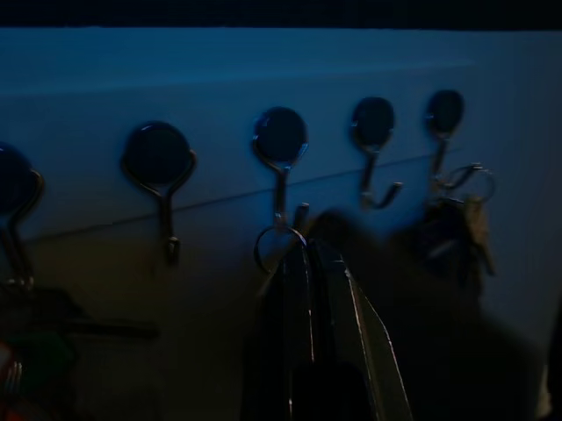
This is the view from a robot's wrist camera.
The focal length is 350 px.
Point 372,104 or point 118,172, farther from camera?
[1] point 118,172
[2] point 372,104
2
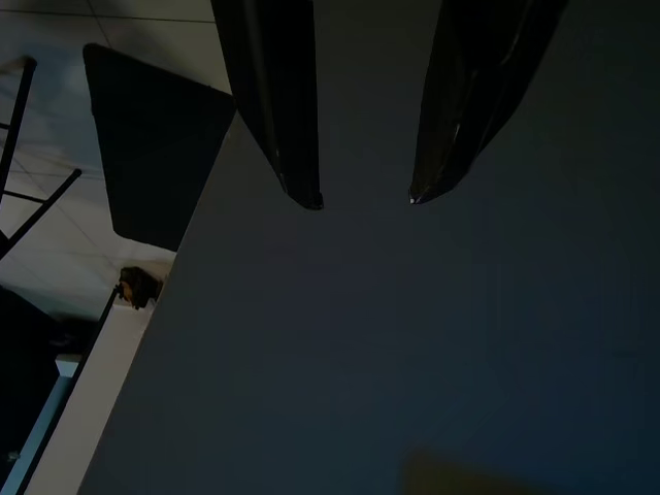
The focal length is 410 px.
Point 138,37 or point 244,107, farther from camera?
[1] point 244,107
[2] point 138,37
2
